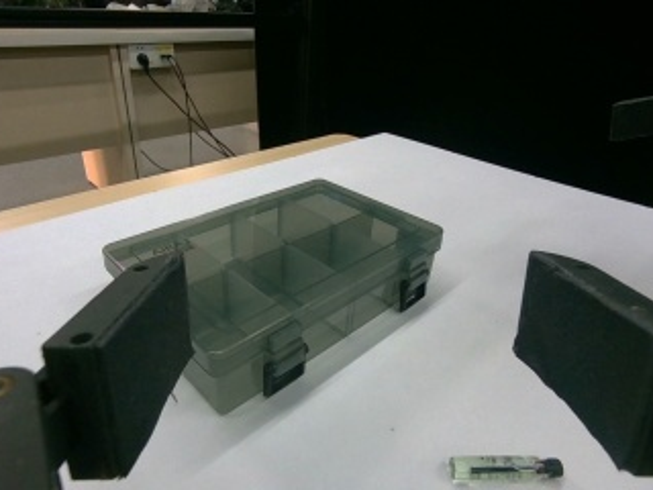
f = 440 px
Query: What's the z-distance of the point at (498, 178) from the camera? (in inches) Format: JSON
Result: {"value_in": 22.7}
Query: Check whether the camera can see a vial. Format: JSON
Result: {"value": true}
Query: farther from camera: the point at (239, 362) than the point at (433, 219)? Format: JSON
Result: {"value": false}
